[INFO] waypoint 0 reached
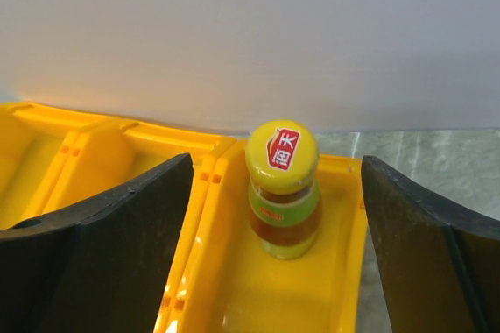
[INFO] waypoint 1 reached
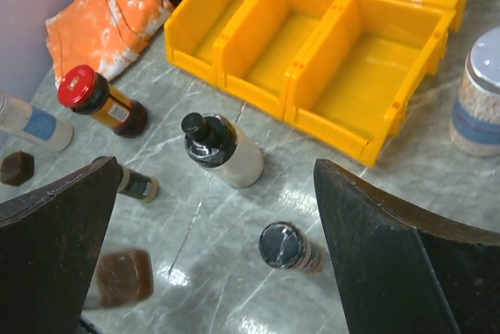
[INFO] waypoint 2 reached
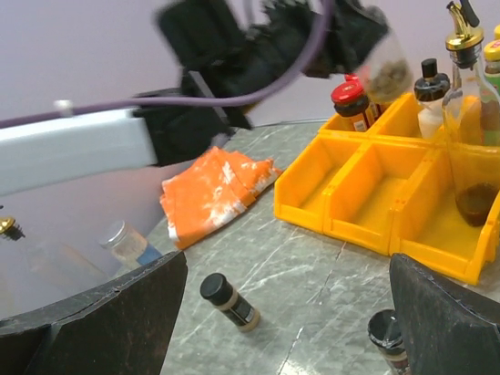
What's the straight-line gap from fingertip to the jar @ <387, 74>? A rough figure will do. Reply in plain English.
It's 38 cm.
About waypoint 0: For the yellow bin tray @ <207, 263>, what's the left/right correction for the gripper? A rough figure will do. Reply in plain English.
5 cm left or so.
